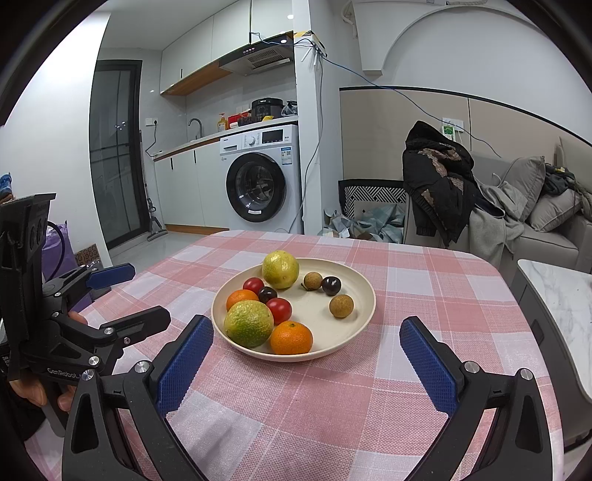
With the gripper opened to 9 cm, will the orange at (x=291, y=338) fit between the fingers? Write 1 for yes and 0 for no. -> 1
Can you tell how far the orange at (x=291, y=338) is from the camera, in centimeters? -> 19.3 cm
